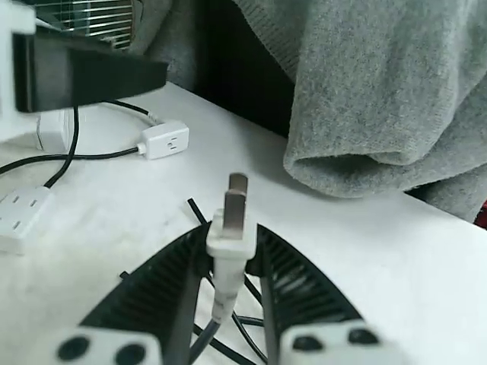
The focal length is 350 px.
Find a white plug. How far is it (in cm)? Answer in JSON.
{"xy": [164, 140], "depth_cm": 36.5}
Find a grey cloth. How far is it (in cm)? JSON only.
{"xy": [386, 72], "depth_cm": 28.9}
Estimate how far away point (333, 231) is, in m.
0.359
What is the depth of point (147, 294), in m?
0.092
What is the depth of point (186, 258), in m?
0.109
